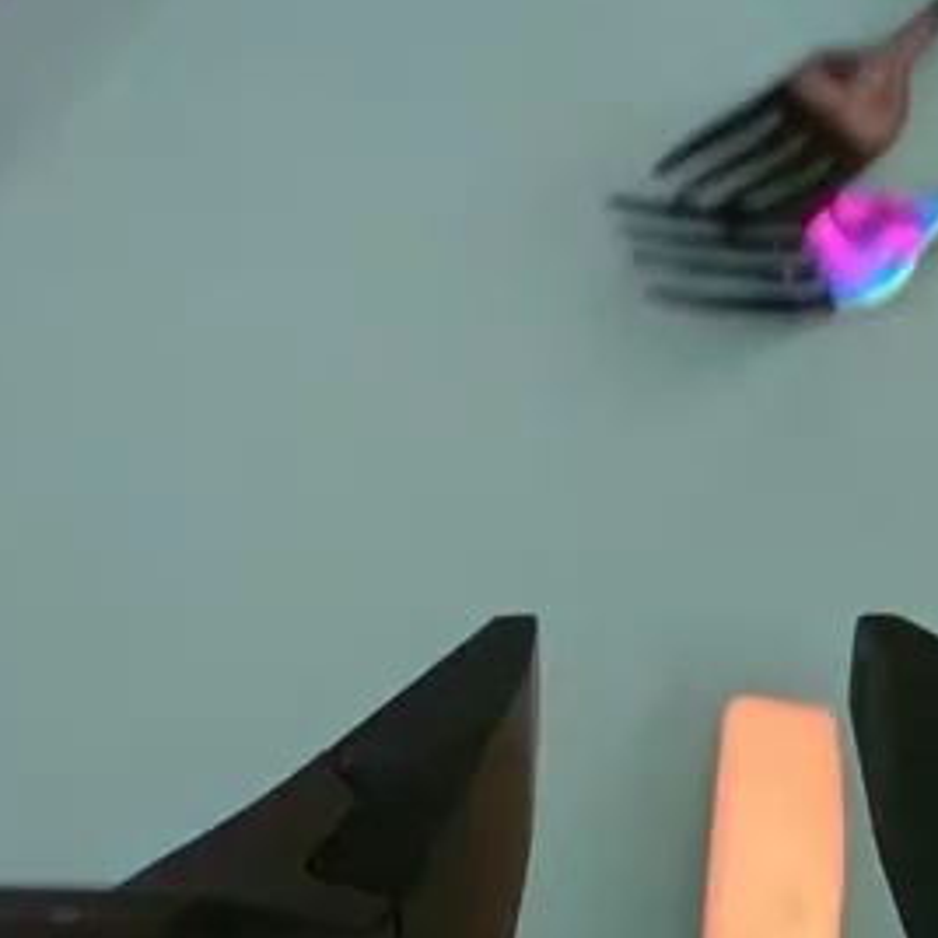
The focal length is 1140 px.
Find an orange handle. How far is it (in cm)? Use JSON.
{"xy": [775, 831], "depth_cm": 17.0}
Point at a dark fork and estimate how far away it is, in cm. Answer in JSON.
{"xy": [799, 138], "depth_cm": 21.7}
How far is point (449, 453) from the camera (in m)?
0.19
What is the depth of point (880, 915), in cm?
17.6
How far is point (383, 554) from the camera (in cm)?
18.4
